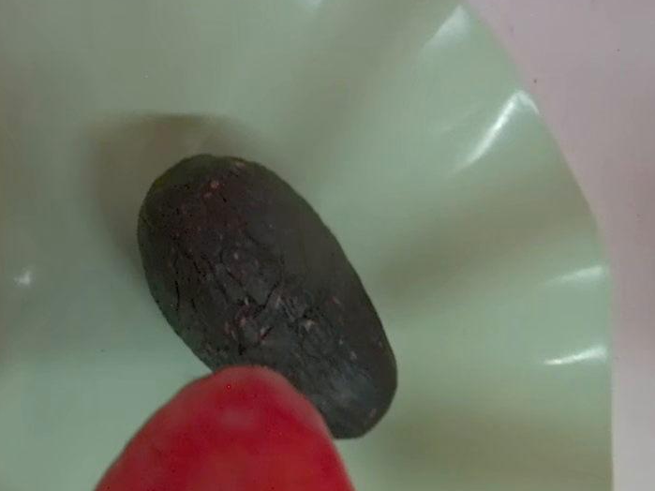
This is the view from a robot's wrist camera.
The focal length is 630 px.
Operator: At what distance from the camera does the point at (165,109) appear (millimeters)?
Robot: 179 millimeters
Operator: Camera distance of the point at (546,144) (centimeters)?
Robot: 20.9 centimeters
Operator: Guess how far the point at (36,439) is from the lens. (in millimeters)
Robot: 167 millimeters
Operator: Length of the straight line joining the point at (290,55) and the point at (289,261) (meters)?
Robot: 0.057 meters
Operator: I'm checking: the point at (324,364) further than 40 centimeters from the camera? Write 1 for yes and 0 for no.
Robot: 0
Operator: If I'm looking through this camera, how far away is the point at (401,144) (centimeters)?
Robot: 20.7 centimeters
